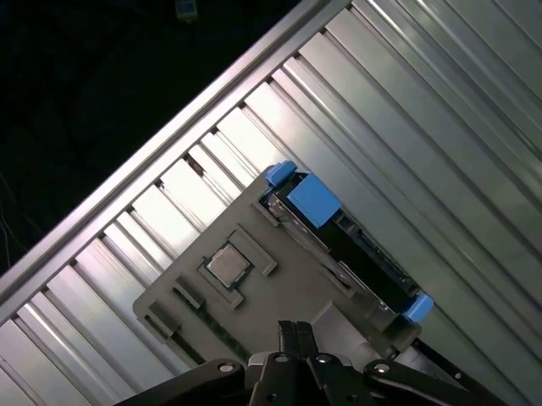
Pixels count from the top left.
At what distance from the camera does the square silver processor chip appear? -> 330 mm
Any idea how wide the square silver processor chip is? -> 33 mm
